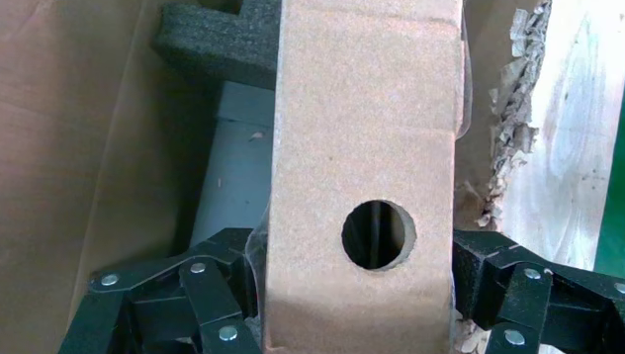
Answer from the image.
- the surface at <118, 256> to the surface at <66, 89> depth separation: 0.097 m.
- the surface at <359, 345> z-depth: 0.113 m.
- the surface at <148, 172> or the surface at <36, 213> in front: The surface at <36, 213>.
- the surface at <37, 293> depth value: 0.306 m.
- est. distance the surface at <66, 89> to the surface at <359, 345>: 0.276 m.
